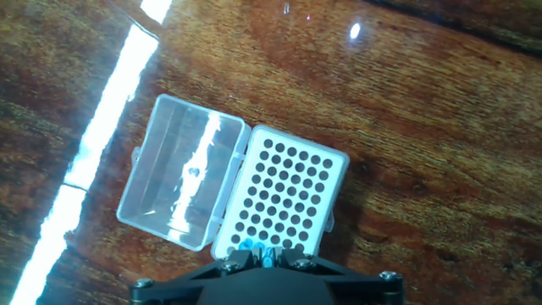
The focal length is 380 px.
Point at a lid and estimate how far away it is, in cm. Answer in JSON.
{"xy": [178, 190], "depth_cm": 37.7}
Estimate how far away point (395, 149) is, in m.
0.371
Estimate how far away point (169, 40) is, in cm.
38.6
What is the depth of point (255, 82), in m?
0.380
